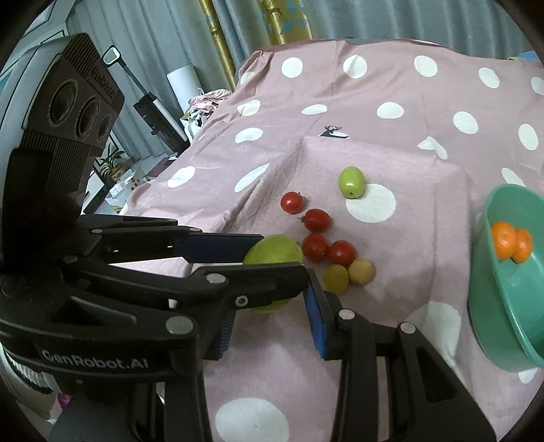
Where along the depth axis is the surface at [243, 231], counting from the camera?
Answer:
About 27.2 cm
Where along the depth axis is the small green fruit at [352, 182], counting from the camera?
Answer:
About 24.8 cm
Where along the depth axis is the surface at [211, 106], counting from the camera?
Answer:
About 64.5 cm
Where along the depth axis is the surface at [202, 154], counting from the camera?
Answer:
About 46.3 cm
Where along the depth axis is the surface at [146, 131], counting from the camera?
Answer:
About 157.7 cm
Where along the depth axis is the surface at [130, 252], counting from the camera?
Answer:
About 10.1 cm
